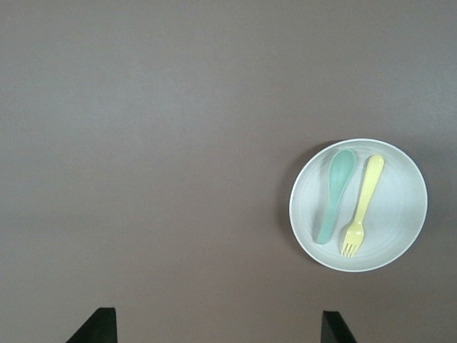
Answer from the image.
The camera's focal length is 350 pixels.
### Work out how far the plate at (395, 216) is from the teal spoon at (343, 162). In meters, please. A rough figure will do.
0.12 meters

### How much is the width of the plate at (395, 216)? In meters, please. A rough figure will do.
0.20 meters

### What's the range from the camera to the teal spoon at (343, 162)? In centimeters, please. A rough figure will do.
50 centimeters

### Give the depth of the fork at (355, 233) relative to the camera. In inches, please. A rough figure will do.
21 inches

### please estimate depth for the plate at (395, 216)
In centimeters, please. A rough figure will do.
53 centimeters

